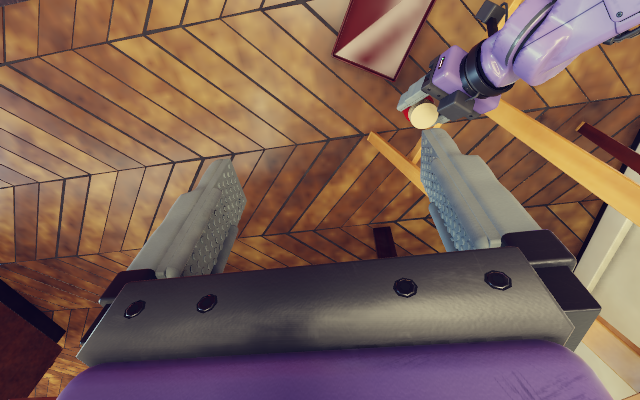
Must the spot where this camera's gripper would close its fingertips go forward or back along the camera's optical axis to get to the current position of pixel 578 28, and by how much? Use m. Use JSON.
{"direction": "forward", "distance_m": 0.104}

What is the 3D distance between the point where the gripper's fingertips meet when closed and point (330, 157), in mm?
1082

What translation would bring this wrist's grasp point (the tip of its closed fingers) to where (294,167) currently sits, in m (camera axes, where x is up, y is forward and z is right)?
(0.123, 1.104, -0.113)

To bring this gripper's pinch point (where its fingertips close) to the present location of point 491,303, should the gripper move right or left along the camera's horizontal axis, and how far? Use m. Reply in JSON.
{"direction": "right", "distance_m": 0.028}

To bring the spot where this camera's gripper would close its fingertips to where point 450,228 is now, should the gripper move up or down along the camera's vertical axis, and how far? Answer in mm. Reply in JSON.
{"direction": "down", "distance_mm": 27}

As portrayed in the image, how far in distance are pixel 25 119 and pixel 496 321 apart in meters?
1.67

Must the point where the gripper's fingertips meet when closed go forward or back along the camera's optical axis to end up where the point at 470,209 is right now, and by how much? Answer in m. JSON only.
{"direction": "back", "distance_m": 0.063}

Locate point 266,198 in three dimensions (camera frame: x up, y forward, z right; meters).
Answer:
(0.007, 1.360, -0.248)

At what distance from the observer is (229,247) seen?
0.431ft

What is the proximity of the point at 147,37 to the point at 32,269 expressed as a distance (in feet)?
5.39

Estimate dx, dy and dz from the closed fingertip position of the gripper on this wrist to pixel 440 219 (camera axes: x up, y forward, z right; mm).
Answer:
(-24, -32, 46)

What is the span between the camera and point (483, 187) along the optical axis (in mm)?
96

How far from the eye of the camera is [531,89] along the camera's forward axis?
1036 mm

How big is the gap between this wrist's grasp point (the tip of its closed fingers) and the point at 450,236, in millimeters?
69

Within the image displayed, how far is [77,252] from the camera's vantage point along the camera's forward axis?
64.00 inches

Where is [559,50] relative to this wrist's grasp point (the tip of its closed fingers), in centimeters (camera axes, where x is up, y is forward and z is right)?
(12.5, 12.4, 22.2)

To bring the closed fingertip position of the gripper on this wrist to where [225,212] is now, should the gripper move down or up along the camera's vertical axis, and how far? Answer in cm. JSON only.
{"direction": "down", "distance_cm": 2.2}

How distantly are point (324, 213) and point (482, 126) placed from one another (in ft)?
2.45

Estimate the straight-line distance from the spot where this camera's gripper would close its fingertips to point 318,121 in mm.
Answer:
1020

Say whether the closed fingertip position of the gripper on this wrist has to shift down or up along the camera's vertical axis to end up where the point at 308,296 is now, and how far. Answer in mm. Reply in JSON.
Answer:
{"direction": "down", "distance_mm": 37}
